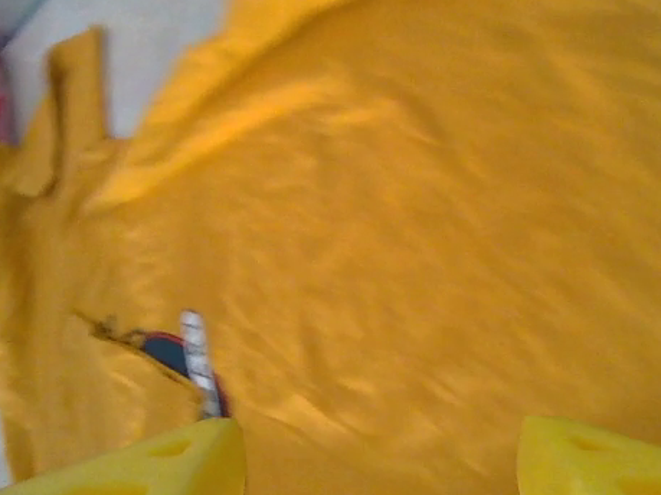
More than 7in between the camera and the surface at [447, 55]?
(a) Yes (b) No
a
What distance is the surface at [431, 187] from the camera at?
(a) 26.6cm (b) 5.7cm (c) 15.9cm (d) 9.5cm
a
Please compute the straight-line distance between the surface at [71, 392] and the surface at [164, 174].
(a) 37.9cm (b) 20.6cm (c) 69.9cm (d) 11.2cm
b
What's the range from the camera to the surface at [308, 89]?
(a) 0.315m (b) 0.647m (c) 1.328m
a
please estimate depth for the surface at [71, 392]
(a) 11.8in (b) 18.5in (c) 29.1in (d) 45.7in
b
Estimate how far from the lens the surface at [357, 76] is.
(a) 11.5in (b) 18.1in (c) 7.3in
a
